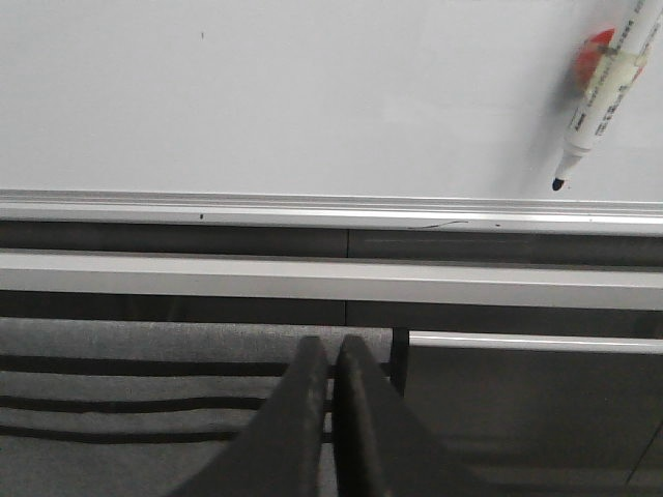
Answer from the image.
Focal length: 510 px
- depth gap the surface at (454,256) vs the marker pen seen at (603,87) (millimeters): 75
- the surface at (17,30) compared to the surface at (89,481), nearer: surface at (17,30)
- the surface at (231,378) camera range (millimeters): 337
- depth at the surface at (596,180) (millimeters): 257
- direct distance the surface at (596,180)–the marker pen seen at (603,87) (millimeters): 58
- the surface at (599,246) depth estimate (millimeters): 281
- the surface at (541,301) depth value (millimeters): 293
